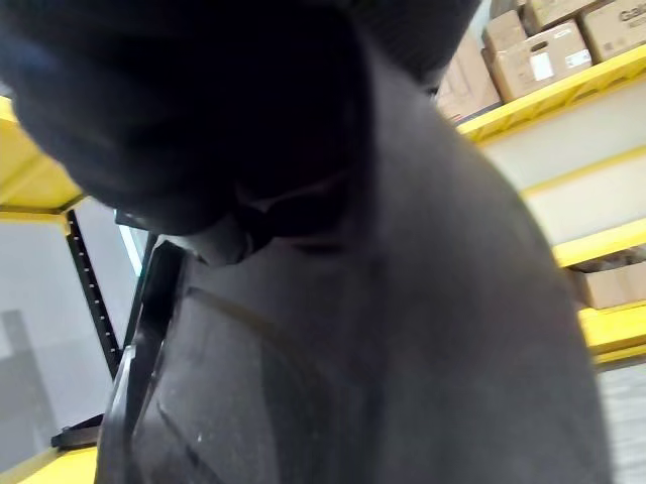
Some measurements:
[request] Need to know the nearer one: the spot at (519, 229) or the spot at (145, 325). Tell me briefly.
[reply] I'd say the spot at (519, 229).
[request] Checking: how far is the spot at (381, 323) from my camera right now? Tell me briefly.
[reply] It's 7.0 centimetres away.
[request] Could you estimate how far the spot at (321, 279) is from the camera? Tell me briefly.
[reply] The camera is 7.2 centimetres from the spot at (321, 279).
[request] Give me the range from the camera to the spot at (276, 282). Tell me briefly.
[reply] Close to 7.9 centimetres.
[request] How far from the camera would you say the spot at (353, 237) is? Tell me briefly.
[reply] It's 6.9 centimetres away.
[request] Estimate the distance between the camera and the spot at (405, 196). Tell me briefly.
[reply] Looks like 7.3 centimetres.
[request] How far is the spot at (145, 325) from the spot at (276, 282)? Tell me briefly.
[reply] Looks like 7.1 centimetres.
